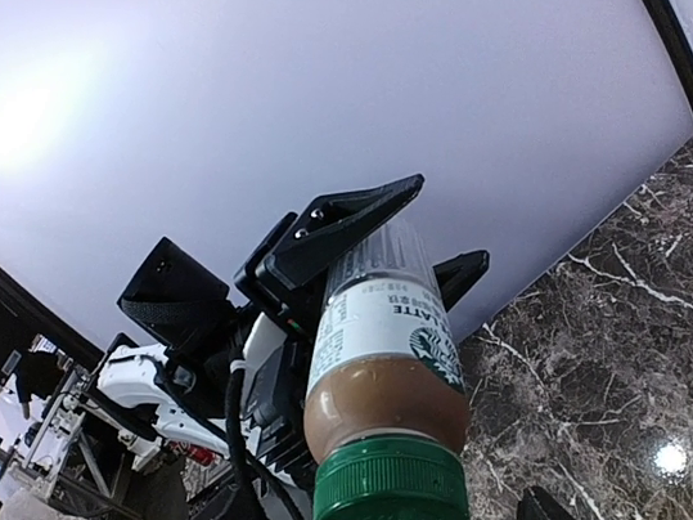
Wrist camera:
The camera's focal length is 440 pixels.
### If you rotated this photo by 180 degrees, would the white label @ [382, 315] be the higher of the two, compared with the green cap @ [390, 492]?
No.

### If a point cloud filter discards everything beyond a cutoff distance, which of the white label @ [382, 315] or the green cap @ [390, 492] could survive while the other is cut?
The green cap.

